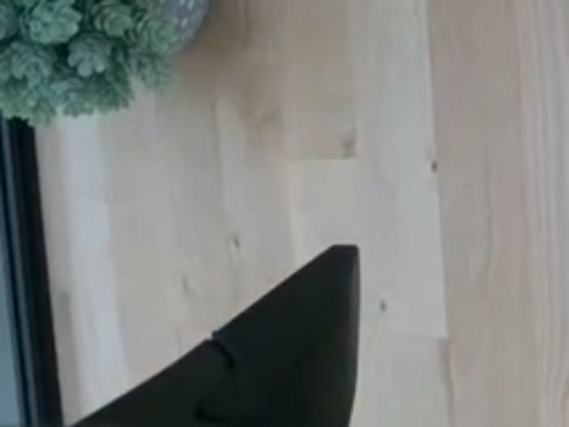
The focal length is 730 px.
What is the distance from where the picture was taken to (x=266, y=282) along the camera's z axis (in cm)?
44.6

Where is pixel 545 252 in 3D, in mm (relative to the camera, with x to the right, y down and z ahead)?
(129, 20, 346)

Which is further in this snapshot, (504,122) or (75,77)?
(75,77)

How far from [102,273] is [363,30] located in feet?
0.832

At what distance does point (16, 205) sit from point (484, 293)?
1.095 ft

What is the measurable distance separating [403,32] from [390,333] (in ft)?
0.538

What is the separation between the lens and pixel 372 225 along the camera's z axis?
39.9cm

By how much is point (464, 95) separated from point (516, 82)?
2.8 centimetres

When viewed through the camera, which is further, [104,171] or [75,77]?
[104,171]

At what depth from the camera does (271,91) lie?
16.70 inches

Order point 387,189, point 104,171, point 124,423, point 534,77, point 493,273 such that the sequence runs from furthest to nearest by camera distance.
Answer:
point 104,171
point 387,189
point 493,273
point 534,77
point 124,423

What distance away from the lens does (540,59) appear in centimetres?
33.2

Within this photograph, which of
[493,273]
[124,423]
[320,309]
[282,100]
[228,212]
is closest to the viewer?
[124,423]

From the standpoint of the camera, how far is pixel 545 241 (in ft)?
1.133

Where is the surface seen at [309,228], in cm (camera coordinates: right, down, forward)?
(1.6, 0.8, 42.3)

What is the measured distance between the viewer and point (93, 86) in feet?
1.239

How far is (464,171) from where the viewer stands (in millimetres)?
364

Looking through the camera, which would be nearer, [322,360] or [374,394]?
[322,360]

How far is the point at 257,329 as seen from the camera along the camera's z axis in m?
0.080

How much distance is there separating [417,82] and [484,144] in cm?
4.9

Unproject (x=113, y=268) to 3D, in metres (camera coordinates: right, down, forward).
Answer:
(-0.110, 0.036, 0.516)

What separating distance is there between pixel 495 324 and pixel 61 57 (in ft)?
0.825

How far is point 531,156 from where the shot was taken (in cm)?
34.2
